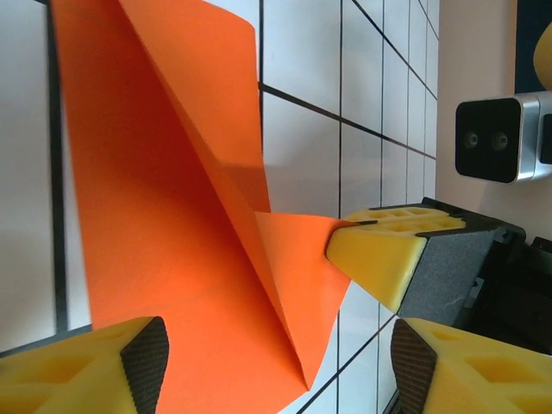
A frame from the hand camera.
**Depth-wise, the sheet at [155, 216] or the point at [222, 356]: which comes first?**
The sheet at [155, 216], I think.

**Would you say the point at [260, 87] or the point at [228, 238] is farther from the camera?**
The point at [260, 87] sits farther back.

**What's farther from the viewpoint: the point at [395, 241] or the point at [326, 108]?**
It would be the point at [326, 108].

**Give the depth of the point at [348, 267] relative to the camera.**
It's about 15.2 cm away.

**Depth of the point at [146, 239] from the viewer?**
Around 12.5 cm.

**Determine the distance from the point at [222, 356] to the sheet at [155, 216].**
7.5 cm

